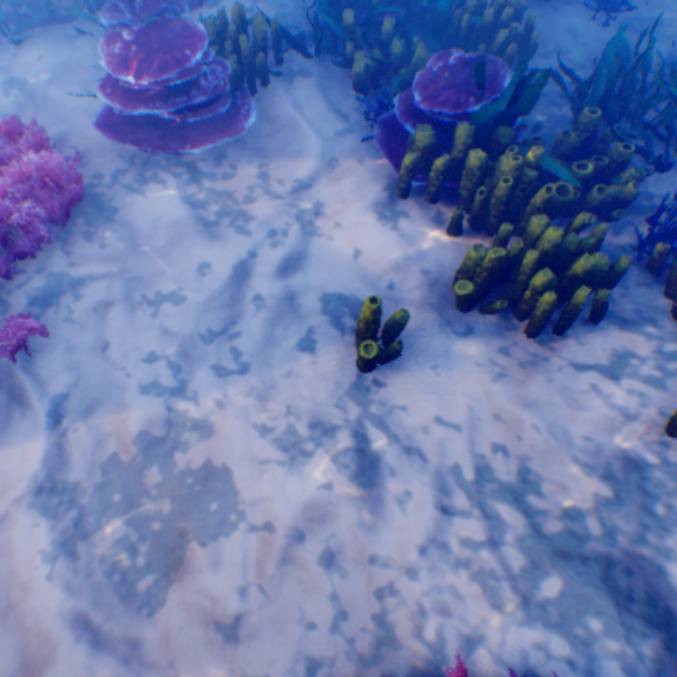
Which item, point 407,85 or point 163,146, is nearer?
point 163,146

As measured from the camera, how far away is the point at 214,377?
159 inches

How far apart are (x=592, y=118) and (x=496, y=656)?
4.67 meters

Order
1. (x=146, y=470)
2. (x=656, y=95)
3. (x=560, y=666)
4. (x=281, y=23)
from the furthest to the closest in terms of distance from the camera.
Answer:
(x=281, y=23) → (x=656, y=95) → (x=146, y=470) → (x=560, y=666)

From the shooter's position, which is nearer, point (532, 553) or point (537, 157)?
point (532, 553)

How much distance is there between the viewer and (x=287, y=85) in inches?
249

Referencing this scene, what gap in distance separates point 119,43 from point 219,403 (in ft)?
12.8

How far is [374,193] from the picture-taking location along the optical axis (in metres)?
5.26

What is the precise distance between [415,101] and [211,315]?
9.12 feet

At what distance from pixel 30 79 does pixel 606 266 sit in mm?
6858

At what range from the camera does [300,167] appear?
5493 mm

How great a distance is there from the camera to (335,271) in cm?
467

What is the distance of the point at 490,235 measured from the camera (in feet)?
16.2

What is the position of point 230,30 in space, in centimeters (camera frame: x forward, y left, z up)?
(583, 119, 332)

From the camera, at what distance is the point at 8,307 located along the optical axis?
447 centimetres

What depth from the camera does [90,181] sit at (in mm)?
5397

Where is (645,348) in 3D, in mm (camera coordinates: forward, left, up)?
(4198, -2357, -93)

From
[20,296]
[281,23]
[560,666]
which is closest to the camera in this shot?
[560,666]

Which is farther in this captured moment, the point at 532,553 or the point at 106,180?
the point at 106,180

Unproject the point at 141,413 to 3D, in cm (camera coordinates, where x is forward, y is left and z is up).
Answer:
(388, 152, -58)

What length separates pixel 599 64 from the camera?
5.41 m

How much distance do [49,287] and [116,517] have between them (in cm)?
230

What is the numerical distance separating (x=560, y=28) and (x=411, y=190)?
3.38m
